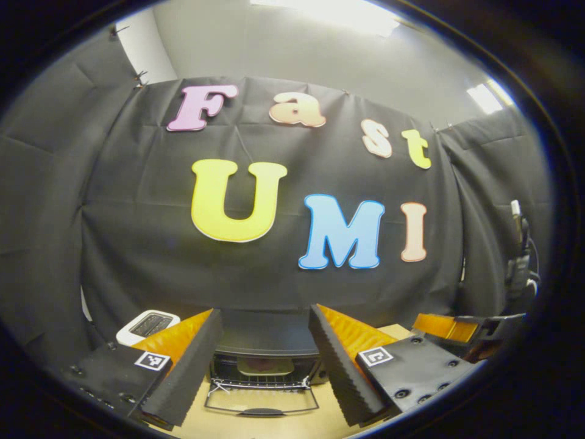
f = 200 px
In this photo, of the point at [231, 216] and the point at [382, 220], the one closer to the camera is the point at [231, 216].
The direct distance between the point at [292, 246] and the point at [116, 139] works out to 959 mm.
The actual distance between the point at [241, 121] and the point at [231, 216] is close to 468 mm.
The nearer to the camera, of the point at [116, 139] and the point at [136, 323], is the point at [136, 323].
From the viewpoint of this photo, the point at [292, 246] is 696 mm away.
